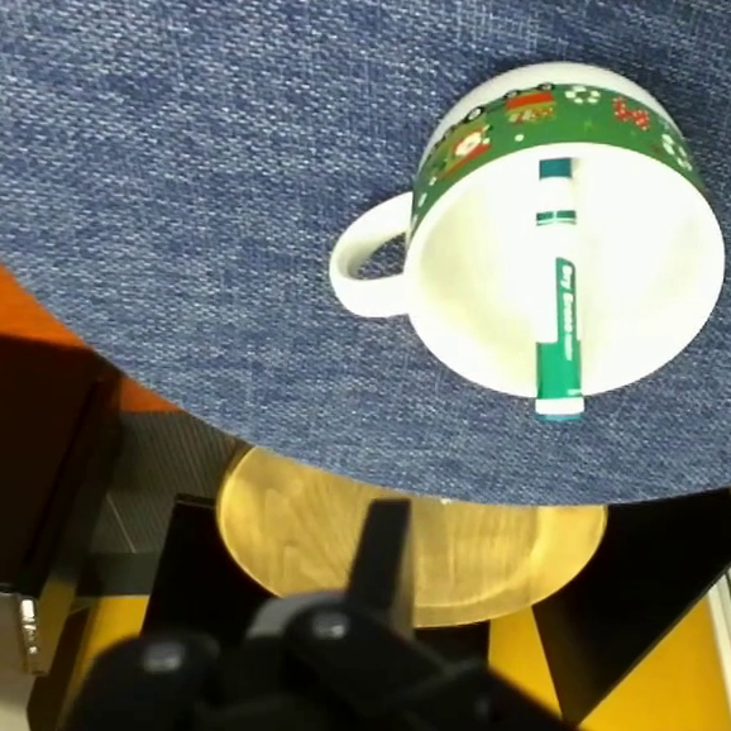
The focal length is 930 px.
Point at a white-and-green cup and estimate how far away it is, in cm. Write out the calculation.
Pixel: (681, 270)
Edges: (447, 367), (667, 114)
Size in the image = sqrt((667 - 447)^2 + (367 - 114)^2) = 335 px
True size ≈ 12.7 cm
Depth = focal length * true size / size in the image = 930 * 12.7 / 335 = 35.3 cm
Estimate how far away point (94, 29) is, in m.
0.36
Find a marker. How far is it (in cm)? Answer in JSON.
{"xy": [560, 302], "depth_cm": 37.3}
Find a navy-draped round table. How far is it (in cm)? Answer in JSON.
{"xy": [175, 227], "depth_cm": 42.6}
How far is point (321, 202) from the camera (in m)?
0.42
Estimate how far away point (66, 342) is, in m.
1.43
